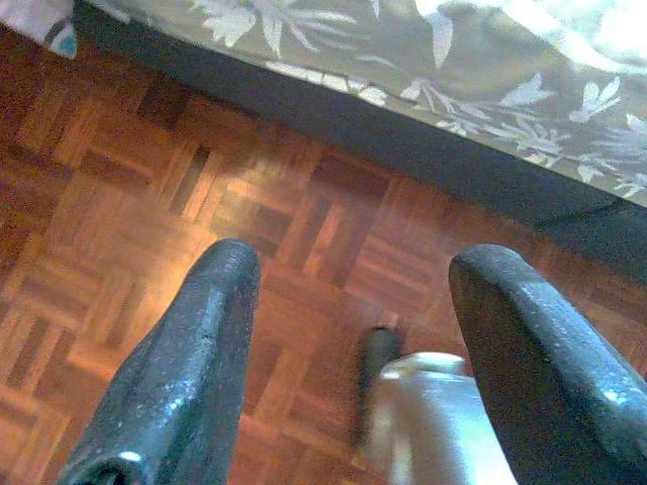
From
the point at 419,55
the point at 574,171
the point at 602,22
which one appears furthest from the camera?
the point at 574,171

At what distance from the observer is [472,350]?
9.4 centimetres

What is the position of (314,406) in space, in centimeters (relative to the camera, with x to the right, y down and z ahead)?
(-2.3, 27.7, 68.0)

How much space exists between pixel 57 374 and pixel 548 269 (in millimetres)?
867

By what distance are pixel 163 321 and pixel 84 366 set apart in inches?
30.64

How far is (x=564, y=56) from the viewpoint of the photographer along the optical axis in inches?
11.61

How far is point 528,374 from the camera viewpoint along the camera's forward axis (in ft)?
0.220

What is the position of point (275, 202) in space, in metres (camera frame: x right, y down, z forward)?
(-0.092, -0.068, 0.706)

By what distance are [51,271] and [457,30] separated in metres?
0.755

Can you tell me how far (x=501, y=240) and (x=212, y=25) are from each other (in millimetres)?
536

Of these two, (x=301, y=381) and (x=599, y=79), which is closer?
(x=599, y=79)

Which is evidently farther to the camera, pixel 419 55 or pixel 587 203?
pixel 587 203

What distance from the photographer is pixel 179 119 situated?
0.721m

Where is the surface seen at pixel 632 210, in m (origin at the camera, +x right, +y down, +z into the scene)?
(0.344, -0.035, 0.456)

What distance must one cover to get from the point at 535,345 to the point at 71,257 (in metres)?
0.818

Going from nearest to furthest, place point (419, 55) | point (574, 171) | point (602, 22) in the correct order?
1. point (602, 22)
2. point (419, 55)
3. point (574, 171)

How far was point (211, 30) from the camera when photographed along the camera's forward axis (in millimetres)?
460

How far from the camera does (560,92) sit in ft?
1.047

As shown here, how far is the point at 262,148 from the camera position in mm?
711

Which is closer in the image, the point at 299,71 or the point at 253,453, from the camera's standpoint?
the point at 299,71

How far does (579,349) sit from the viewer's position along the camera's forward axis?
62 mm

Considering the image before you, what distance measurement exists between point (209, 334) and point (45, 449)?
2.841 feet

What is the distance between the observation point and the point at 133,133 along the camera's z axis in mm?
725
